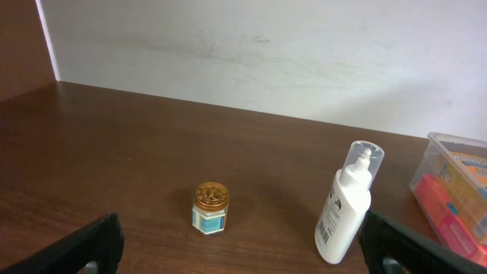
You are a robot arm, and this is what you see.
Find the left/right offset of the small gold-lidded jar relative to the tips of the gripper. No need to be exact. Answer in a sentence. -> Lining my fingers up with the small gold-lidded jar takes a sideways move of 4cm to the left.
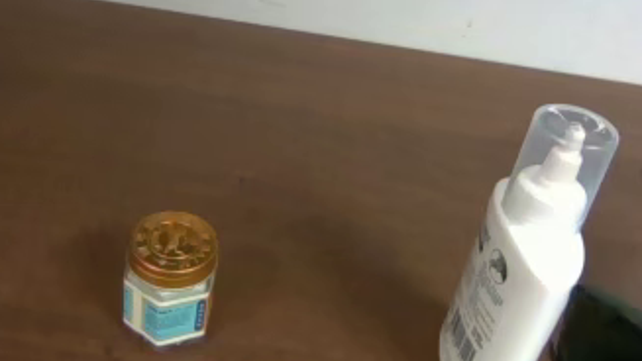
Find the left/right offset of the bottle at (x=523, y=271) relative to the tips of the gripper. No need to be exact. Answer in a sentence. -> Lining my fingers up with the bottle at (x=523, y=271) takes a sideways move of 10cm to the right.
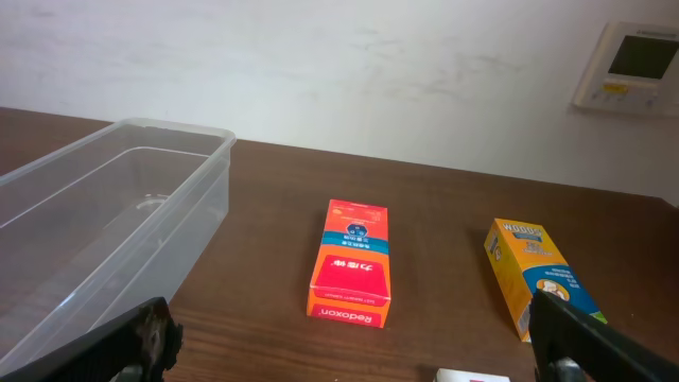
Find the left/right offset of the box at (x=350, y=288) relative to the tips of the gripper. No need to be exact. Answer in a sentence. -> Lining my fingers up with the box at (x=350, y=288) takes a sideways move of 1cm to the right.
